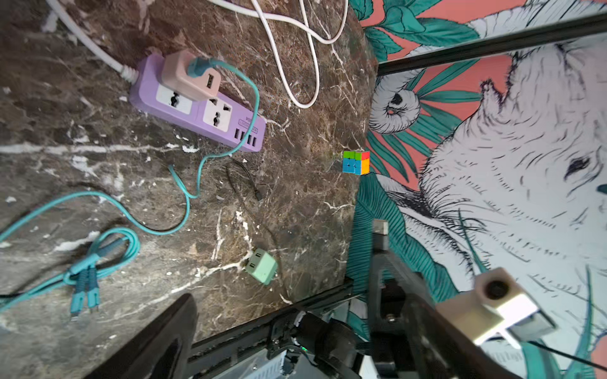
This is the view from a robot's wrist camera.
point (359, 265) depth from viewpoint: 73.2 cm.
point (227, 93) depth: 30.1 cm.
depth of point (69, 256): 19.3 cm.
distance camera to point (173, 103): 22.5 cm.
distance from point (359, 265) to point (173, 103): 70.3 cm.
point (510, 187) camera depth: 53.9 cm.
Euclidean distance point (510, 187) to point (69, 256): 82.6 cm.
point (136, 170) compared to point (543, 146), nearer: Point (136, 170).
